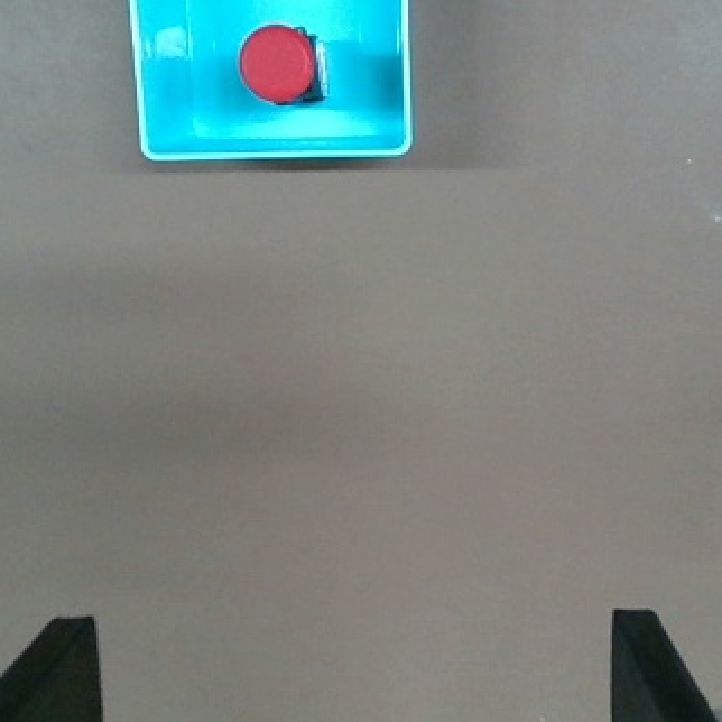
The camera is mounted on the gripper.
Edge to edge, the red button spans 3.8 centimetres.
